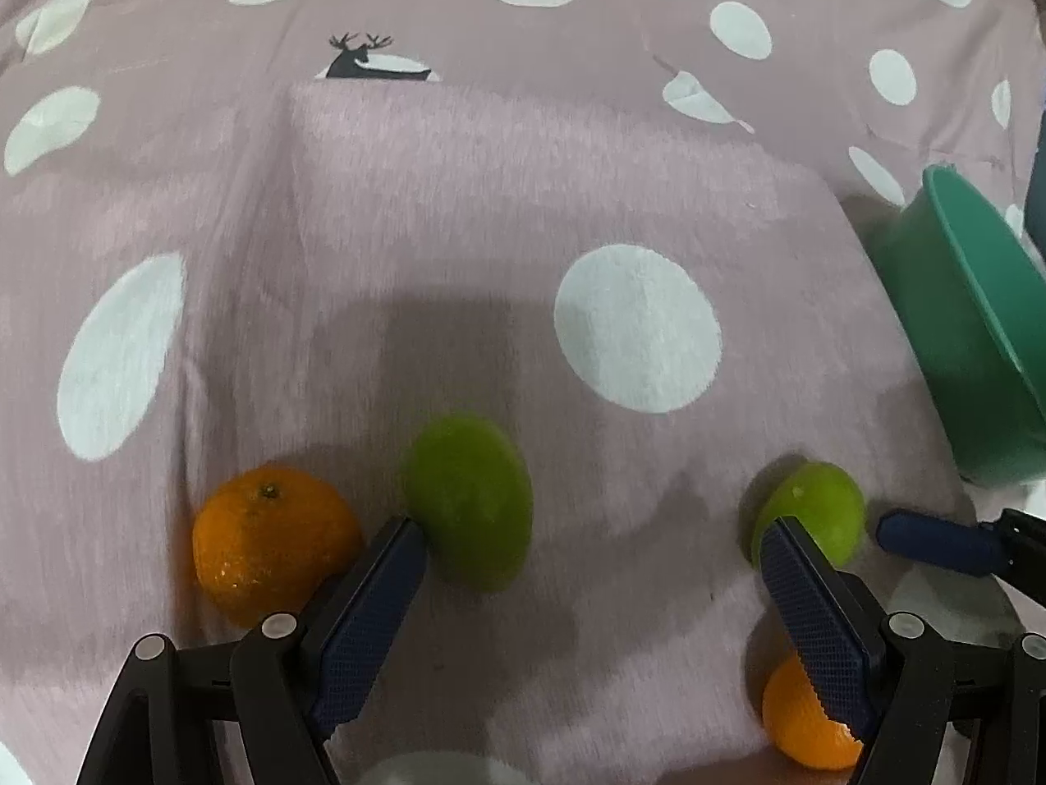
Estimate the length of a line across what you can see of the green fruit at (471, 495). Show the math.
Actual size ≈ 4.5 cm
Edges: (428, 425), (518, 572)
Size in pixels = √((518 − 428)² + (572 − 425)²) = 172 px
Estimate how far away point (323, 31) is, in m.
0.218
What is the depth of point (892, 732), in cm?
4.9
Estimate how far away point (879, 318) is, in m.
0.216
